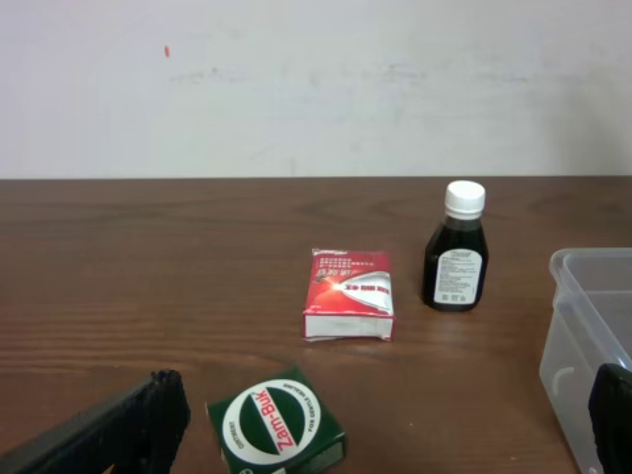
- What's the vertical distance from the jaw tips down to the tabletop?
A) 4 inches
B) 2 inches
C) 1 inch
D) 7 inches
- D
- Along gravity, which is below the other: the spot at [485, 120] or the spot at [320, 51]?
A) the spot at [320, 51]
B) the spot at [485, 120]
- B
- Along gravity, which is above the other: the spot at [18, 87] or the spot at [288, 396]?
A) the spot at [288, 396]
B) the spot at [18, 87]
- B
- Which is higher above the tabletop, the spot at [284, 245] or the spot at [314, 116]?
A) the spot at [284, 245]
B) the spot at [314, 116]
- B
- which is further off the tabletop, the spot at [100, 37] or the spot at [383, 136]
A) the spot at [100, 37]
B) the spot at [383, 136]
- A
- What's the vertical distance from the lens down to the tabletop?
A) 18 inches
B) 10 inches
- B
